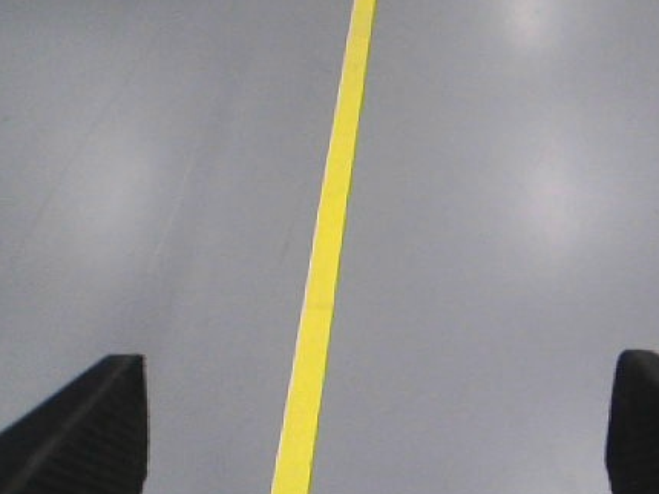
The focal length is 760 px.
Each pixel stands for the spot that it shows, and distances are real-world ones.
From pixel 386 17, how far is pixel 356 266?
80.4 centimetres

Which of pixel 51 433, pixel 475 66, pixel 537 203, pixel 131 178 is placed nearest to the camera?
pixel 51 433

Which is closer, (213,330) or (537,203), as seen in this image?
(213,330)

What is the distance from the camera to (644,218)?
4.725ft

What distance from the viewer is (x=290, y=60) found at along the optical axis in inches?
72.04

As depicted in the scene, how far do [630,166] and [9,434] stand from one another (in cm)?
159.1

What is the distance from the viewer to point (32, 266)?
1483 mm

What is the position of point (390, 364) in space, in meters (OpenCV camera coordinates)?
(0.103, 0.198, 1.284)

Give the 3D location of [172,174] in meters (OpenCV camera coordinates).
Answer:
(-0.328, -0.154, 1.613)

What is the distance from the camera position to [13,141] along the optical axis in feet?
5.616

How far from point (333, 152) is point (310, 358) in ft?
1.651

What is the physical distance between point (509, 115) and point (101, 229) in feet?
2.928

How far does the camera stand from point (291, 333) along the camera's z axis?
1.339 metres

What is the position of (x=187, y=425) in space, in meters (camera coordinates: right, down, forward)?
(-0.225, 0.285, 1.245)

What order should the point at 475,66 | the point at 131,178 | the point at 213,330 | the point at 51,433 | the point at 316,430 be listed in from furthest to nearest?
the point at 475,66 → the point at 131,178 → the point at 213,330 → the point at 316,430 → the point at 51,433

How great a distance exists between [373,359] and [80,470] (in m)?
1.210

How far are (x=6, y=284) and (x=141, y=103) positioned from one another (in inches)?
20.81

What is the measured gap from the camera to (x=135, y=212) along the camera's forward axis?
1.552m

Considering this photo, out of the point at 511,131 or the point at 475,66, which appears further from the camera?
the point at 475,66

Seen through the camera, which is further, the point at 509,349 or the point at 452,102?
the point at 452,102

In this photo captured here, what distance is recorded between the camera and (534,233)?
1437 mm

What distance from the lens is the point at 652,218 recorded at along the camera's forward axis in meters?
1.439

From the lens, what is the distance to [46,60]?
189.4 centimetres
